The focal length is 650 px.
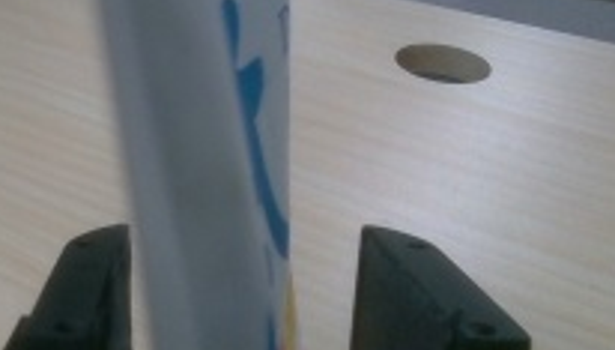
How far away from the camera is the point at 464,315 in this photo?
0.259ft

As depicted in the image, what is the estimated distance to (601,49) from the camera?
1.254ft

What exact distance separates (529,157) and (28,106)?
0.218 meters

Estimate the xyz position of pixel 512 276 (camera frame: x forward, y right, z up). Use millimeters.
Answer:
(221, 64, -33)

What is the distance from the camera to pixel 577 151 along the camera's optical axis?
0.292 meters

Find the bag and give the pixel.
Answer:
(210, 175)

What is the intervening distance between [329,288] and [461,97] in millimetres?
149

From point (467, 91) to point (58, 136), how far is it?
19.1 centimetres

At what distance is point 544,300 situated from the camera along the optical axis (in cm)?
21.4

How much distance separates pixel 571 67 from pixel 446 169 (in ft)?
0.418

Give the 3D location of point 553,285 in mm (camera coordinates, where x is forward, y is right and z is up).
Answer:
(220, 76, -35)

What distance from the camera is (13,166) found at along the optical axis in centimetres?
24.8

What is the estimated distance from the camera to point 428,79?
33.8 cm

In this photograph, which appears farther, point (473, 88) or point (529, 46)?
point (529, 46)

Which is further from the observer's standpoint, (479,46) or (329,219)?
(479,46)

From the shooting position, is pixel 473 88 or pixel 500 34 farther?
pixel 500 34

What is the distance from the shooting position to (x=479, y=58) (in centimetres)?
36.3

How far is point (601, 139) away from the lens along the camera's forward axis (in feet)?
0.987
